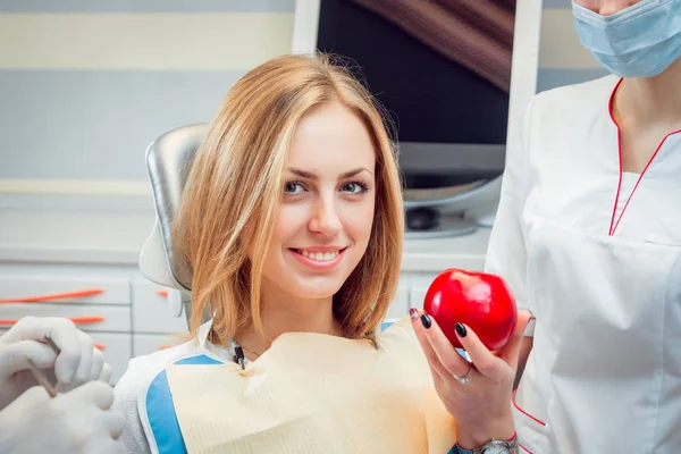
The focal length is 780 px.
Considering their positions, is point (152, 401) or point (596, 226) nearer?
point (152, 401)

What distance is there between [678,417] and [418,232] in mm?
1298

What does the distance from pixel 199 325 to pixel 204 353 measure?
2.5 inches

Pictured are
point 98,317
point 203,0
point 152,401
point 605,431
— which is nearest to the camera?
point 152,401

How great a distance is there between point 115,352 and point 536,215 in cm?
142

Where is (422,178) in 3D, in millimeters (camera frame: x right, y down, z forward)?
(249, -146, 2355)

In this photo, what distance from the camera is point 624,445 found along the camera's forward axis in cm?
112

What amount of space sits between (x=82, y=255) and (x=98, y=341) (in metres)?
0.26

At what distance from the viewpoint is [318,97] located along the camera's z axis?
1.03m

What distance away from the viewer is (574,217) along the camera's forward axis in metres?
1.20

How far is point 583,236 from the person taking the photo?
3.84 feet

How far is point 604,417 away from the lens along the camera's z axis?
3.70ft

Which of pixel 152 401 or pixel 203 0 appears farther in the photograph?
pixel 203 0

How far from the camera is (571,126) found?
130 centimetres

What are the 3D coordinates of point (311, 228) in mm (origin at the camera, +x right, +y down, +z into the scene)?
(-36, 2, 960)

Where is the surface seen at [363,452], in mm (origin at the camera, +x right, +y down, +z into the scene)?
(29, 284, 981)

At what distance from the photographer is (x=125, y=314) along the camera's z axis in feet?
7.23

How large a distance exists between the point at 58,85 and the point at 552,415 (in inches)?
85.6

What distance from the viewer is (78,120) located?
2.73m

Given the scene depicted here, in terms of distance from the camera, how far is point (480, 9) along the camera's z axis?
2221mm

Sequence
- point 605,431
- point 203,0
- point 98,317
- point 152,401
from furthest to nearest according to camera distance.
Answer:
point 203,0, point 98,317, point 605,431, point 152,401

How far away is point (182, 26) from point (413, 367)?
187cm
